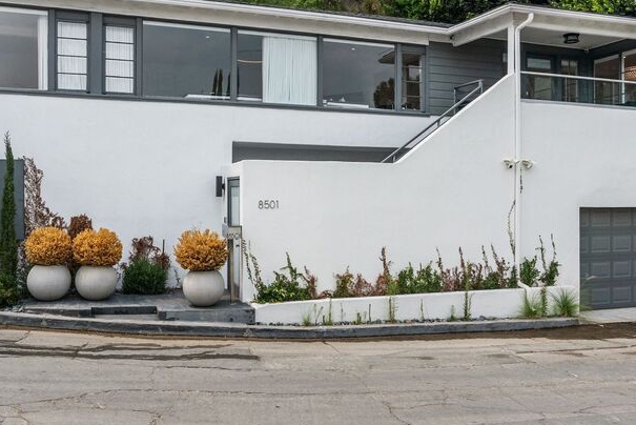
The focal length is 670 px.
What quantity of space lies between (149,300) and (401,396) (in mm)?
5259

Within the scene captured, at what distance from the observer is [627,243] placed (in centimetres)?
1419

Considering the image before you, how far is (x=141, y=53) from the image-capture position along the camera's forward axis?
38.9 feet

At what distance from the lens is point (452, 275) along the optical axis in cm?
1207

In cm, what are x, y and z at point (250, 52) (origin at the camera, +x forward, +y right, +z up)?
(1284, -132, 314)

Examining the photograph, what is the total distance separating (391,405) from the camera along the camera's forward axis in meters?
6.79

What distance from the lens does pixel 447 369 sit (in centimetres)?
847

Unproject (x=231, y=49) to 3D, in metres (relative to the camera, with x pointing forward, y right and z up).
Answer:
(12.62, -1.66, 3.13)

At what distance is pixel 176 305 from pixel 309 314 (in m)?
2.10

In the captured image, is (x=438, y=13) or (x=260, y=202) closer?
(x=260, y=202)

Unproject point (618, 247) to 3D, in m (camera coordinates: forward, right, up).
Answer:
(14.09, 6.08, -0.68)

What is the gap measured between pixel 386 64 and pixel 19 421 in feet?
34.7

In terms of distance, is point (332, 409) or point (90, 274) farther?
point (90, 274)

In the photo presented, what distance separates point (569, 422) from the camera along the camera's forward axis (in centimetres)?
653

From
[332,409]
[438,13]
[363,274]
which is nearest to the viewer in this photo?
[332,409]

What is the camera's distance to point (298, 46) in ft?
43.4

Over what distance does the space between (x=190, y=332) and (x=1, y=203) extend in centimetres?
395

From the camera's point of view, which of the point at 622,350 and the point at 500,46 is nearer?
the point at 622,350

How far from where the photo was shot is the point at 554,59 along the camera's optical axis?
15860 millimetres

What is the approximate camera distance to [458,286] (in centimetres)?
1201

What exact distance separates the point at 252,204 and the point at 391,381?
13.1 ft

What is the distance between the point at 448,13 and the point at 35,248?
624 inches

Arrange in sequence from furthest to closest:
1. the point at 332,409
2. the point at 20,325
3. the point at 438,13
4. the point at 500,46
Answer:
1. the point at 438,13
2. the point at 500,46
3. the point at 20,325
4. the point at 332,409
